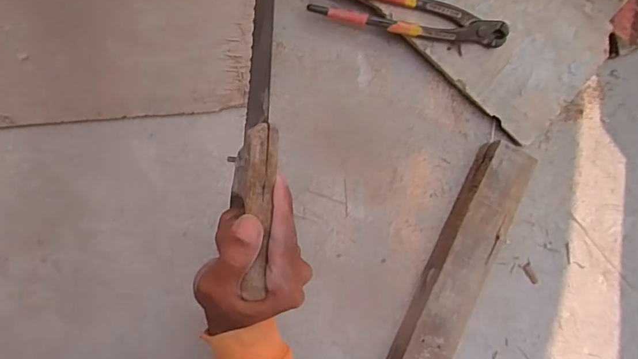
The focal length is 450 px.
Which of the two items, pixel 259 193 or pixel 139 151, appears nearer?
pixel 259 193

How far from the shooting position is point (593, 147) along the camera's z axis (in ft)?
1.903

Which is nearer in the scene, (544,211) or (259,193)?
(259,193)

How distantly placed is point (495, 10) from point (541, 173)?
8.26 inches

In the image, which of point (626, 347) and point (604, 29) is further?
point (626, 347)

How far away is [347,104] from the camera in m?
0.523

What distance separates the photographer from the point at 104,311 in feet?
1.579

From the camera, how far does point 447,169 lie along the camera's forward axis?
0.540m

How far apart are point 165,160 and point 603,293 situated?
56.5 centimetres

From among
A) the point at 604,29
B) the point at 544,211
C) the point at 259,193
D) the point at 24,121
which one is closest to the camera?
the point at 259,193

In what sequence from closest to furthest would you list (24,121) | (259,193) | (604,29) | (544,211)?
(259,193)
(24,121)
(604,29)
(544,211)

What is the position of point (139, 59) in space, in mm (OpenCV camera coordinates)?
(-170, -114, 419)

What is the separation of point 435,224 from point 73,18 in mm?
429

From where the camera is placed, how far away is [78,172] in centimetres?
47.7

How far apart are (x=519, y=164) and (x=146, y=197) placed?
16.60 inches

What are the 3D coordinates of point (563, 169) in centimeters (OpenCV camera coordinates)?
(31.4, -1.4, 57.1)

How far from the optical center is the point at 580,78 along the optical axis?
0.523 metres

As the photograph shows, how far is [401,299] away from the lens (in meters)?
0.529

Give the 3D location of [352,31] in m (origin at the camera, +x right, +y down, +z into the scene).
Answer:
(0.039, -0.175, 0.524)

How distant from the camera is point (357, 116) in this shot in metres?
0.525

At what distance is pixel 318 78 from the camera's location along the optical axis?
0.513 m

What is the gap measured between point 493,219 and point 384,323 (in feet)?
0.567

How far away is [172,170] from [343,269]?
22.3 centimetres
